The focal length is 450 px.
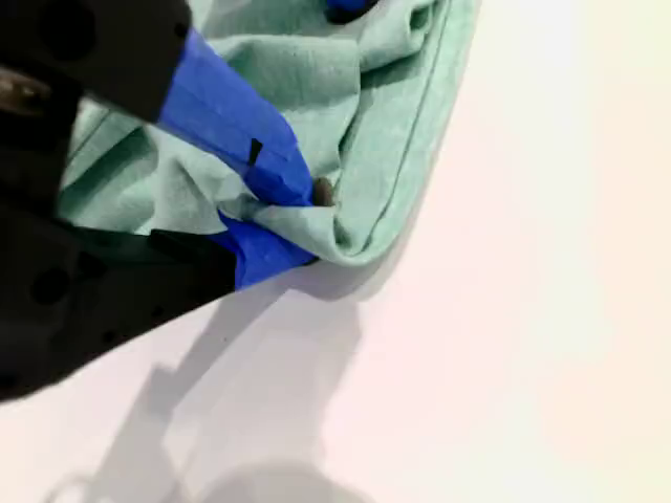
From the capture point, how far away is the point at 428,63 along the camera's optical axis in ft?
0.489

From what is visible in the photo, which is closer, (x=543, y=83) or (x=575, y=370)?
(x=575, y=370)

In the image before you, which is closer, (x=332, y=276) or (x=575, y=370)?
(x=575, y=370)

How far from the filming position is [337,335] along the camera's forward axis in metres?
0.139

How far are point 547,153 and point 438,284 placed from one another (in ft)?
0.179

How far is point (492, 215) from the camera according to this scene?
0.444 feet

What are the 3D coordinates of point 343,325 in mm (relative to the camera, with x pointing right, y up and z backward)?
(-5, -28, -140)

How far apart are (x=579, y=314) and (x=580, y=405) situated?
0.023 metres

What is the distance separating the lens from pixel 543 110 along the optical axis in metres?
0.144

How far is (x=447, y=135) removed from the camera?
15.4 cm

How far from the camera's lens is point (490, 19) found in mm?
169

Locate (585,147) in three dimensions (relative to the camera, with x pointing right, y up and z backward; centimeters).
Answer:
(6.6, 3.0, -13.3)

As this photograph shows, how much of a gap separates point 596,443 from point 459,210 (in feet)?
0.244

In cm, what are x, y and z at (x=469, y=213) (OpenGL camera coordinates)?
(3.4, 1.0, -13.9)

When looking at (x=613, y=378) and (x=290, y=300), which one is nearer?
(x=613, y=378)

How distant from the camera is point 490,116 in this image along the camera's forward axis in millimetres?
152

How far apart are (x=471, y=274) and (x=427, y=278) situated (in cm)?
1.3

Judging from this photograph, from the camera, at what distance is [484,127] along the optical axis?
151mm

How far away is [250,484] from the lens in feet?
0.426

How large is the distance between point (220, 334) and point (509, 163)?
11.6 centimetres
